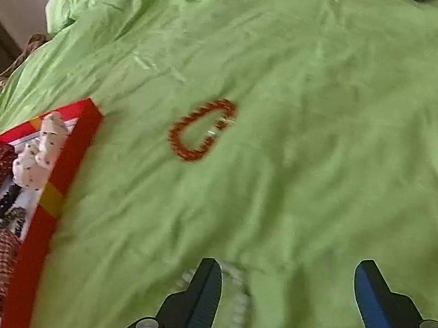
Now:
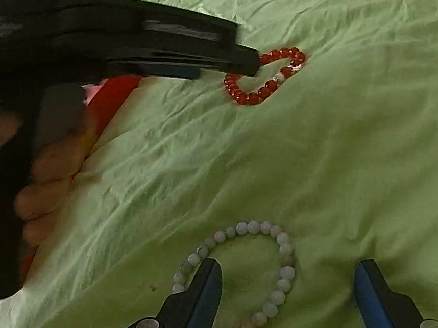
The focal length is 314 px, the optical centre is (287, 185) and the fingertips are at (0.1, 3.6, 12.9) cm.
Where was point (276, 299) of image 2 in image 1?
[239, 321]
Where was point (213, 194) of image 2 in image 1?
[176, 244]
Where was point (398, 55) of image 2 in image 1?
[315, 99]
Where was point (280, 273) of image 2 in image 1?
[239, 301]
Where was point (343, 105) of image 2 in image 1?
[270, 154]
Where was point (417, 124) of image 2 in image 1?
[332, 163]
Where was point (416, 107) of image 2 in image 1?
[331, 147]
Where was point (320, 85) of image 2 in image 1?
[250, 136]
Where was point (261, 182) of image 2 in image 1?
[213, 231]
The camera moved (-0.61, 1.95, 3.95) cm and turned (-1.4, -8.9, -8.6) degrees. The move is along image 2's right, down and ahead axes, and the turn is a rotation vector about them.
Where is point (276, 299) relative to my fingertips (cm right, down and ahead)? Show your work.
Match in image 1: (239, 321)
Lens distortion: too large to triangulate
Depth ≈ 11.5 cm
Right of the camera ≈ -0.4 cm
Down from the camera ≈ 4.4 cm
From the fingertips = (right, down, depth) - fingertips = (-0.4, 4.4, 11.5) - (0.1, 3.6, 12.9) = (-0.5, 0.8, -1.4) cm
Is that point where the fingertips would close? yes
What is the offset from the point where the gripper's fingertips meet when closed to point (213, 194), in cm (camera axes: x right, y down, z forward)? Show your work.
Match in image 1: (176, 244)
Lens distortion: too large to triangulate
Depth ≈ 15.6 cm
Right of the camera = (x - centre x) · depth / focal length = (213 - 287) · 15.6 / 314 = -3.7 cm
Down from the camera = (y - centre y) · depth / focal length = (194 - 185) · 15.6 / 314 = 0.4 cm
From the fingertips = (right, down, depth) - fingertips = (-3.7, 0.4, 15.6) - (0.1, 3.6, 12.9) = (-3.8, -3.2, 2.7) cm
Is that point where the fingertips would close? no
